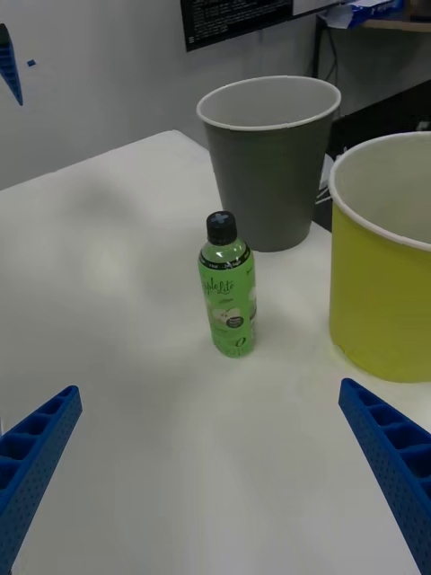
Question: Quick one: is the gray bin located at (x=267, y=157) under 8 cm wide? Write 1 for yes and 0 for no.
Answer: 0

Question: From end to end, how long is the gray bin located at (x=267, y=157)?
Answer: 27.6 cm

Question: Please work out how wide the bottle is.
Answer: 6.1 cm

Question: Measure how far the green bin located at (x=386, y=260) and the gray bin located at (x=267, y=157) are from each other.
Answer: 25.2 cm

